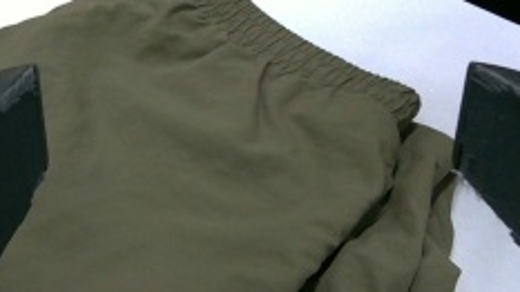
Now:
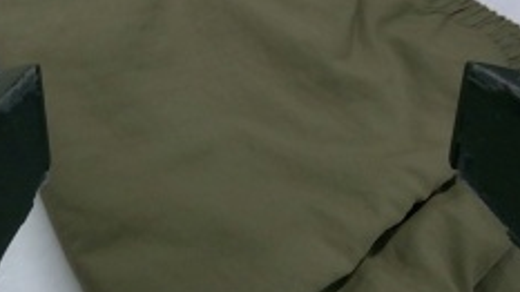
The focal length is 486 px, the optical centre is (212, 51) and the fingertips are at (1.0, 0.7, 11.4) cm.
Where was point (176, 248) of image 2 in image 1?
out of view
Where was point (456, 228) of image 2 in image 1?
[368, 266]
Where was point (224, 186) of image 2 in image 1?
[156, 274]
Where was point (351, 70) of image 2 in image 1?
[260, 149]
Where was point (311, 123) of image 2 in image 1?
[231, 203]
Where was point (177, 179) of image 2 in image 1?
[113, 277]
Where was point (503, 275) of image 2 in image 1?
out of view
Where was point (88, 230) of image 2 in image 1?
out of view
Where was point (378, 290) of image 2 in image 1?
out of view
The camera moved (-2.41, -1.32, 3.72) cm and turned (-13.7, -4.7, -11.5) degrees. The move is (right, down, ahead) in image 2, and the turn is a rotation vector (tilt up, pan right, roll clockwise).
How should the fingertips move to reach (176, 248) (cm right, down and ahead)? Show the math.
Match in image 1: out of view, so can't triangulate
Depth ≈ 16.9 cm
Right of the camera = (x - centre x) · depth / focal length = (176 - 212) · 16.9 / 486 = -1.3 cm
Down from the camera = (y - centre y) · depth / focal length = (248 - 51) · 16.9 / 486 = 6.9 cm
From the fingertips = (right, down, depth) - fingertips = (-1.3, 6.9, 16.9) - (1.0, 0.7, 11.4) = (-2.3, 6.2, 5.5) cm
Between the fingers? no
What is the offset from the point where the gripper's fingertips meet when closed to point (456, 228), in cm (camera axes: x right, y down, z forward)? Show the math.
Match in image 1: (368, 266)
Lens distortion: small
Without the rotation = (368, 266) rotated by (13.7, 4.7, 11.5) degrees = (366, 171)
Parallax in x = 366 - 456 = -90 px
Pixels from centre = 366 - 212 = 154 px
Depth = (focal length · move right - pixels from centre · move ahead) / parallax = (486 · (-2.41) - 154 · 3.72) / (-90) = (-1171.26 - 572.88) / (-90) = -1744.14 / (-90) = 19.4 cm
Right of the camera = (x - centre x) · depth / focal length = (456 - 212) · 19.4 / 486 = 9.7 cm
Down from the camera = (y - centre y) · depth / focal length = (228 - 51) · 19.4 / 486 = 7.1 cm
From the fingertips = (right, down, depth) - fingertips = (9.7, 7.1, 19.4) - (1.0, 0.7, 11.4) = (8.7, 6.4, 8.0) cm
Between the fingers? no
